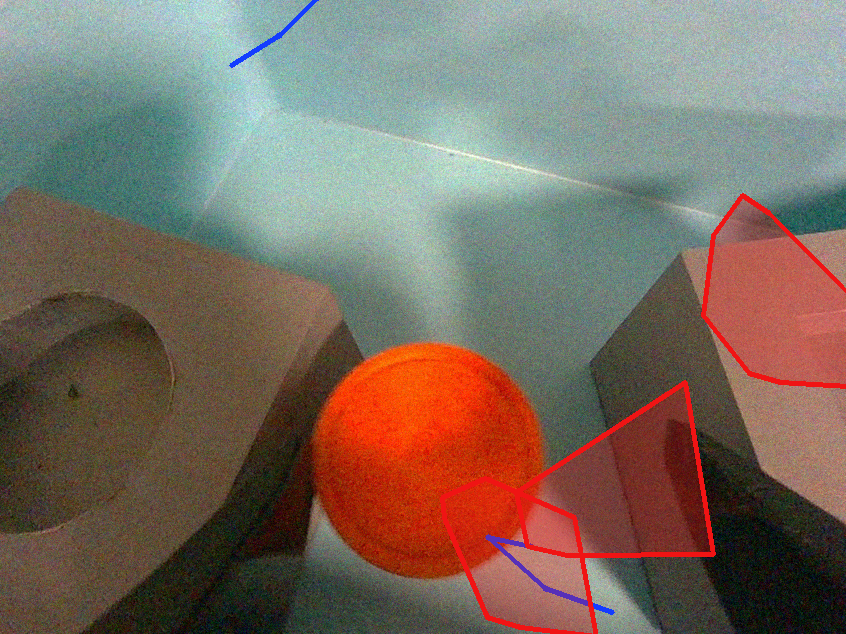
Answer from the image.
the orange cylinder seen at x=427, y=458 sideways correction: 0.3 inches left
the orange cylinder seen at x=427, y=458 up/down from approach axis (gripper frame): 0.2 inches down
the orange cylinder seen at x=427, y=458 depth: 4.1 inches
